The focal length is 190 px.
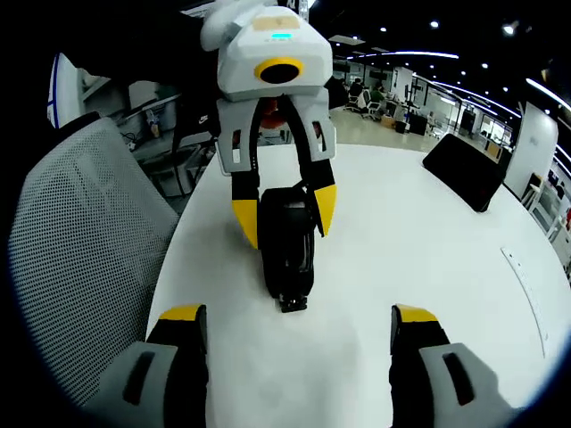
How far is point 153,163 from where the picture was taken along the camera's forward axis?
1.162 m

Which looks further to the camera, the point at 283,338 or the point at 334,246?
the point at 334,246

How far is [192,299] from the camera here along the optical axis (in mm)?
165

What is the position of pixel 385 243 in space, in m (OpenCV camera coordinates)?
(0.122, 0.033, 0.227)

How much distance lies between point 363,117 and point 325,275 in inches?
196.94

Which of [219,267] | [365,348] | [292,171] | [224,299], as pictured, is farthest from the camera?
[292,171]

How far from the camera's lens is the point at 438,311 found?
14.7cm

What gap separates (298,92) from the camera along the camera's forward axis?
116 mm

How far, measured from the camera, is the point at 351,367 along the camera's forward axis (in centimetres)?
11.9

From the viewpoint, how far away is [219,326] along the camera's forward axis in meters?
0.147

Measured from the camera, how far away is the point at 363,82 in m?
4.143

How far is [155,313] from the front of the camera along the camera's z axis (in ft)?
0.476

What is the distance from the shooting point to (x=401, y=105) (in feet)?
11.092

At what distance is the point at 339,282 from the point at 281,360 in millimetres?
100

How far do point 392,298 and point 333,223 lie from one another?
0.127 m

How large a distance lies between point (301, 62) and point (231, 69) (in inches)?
1.60

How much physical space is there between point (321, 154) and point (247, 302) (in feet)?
0.500

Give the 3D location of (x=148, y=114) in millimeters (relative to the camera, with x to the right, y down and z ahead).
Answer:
(-961, -696, 834)

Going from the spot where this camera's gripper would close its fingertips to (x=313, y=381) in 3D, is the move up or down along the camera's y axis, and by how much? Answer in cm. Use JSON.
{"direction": "down", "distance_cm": 7.2}

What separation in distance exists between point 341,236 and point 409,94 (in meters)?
5.681

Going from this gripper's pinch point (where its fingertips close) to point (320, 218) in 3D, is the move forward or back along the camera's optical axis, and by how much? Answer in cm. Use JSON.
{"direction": "forward", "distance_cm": 4.0}

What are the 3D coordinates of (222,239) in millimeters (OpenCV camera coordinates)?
(-91, 26, 231)

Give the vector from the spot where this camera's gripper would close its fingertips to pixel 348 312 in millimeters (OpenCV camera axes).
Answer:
(49, 28, 36)

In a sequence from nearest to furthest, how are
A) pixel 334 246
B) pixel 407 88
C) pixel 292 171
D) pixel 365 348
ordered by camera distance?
pixel 365 348
pixel 334 246
pixel 292 171
pixel 407 88

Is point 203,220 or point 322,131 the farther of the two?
point 203,220

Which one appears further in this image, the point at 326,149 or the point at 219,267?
the point at 219,267

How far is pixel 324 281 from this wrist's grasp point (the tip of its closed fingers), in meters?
0.070
